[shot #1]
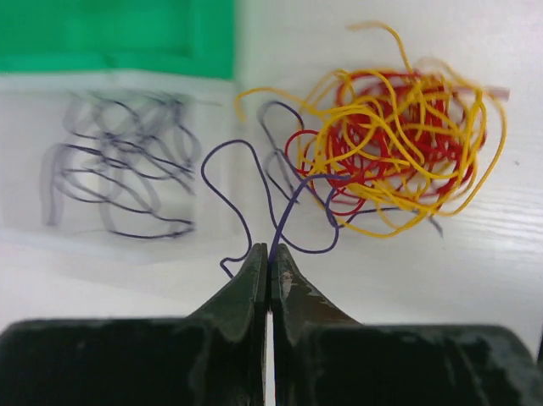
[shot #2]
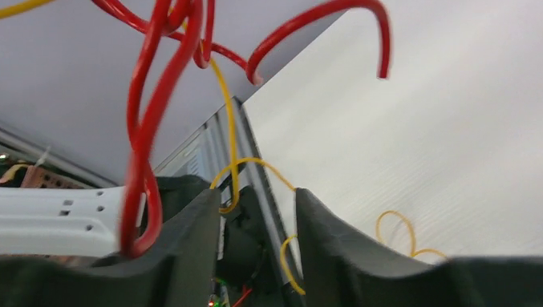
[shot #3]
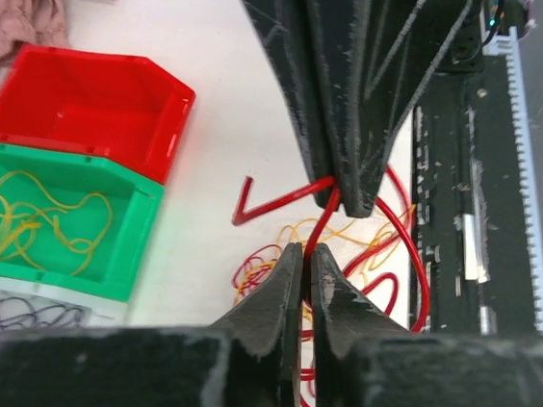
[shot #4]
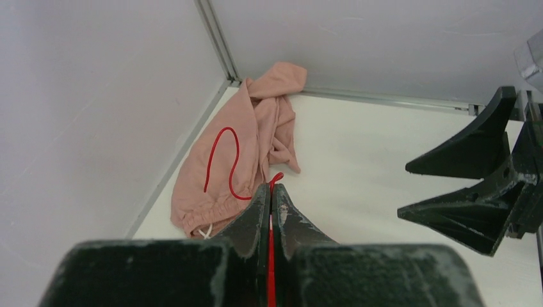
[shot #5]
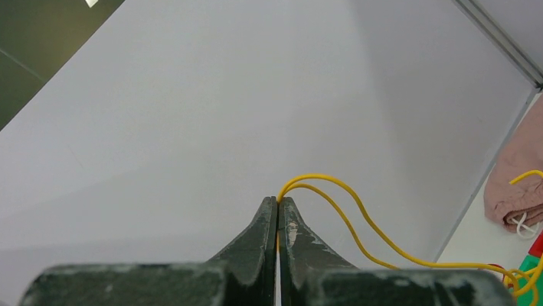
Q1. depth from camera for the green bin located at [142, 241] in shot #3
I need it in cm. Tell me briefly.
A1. Looks like 42.2 cm.

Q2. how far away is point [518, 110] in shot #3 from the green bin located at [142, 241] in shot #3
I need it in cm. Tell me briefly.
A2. Straight line: 44.4 cm.

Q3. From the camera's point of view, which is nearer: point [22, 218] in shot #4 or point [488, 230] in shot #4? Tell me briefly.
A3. The nearer one is point [488, 230] in shot #4.

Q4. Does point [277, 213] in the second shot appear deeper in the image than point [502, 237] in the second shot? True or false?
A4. true

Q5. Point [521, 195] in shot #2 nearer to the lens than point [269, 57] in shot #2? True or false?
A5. true

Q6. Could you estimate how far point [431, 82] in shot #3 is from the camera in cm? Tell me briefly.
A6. Maybe 48.9 cm.

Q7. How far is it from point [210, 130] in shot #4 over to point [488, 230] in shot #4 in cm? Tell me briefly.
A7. Roughly 55.8 cm.

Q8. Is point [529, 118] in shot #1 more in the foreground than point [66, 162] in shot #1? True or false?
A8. true

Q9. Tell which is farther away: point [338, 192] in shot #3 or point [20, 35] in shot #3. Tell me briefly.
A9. Point [20, 35] in shot #3, by depth.

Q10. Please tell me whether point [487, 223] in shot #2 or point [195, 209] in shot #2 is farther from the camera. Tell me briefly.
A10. I'd go with point [487, 223] in shot #2.

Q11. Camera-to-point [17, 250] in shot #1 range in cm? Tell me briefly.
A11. Maybe 38.8 cm.

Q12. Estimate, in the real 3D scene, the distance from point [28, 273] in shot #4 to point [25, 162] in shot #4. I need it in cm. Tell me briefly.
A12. Best guess: 18.1 cm.

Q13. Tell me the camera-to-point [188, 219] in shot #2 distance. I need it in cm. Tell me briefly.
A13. About 10.4 cm from the camera.

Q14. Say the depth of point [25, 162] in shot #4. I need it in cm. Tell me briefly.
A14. About 40.6 cm.

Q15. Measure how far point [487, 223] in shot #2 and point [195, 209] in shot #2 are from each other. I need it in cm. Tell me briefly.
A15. Approximately 25.0 cm.

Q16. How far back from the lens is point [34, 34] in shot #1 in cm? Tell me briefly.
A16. About 29.0 cm.

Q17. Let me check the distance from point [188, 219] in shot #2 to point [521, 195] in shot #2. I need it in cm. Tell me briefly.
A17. Roughly 26.8 cm in a straight line.

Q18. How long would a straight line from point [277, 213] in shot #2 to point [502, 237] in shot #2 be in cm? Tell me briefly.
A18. Just about 23.0 cm.

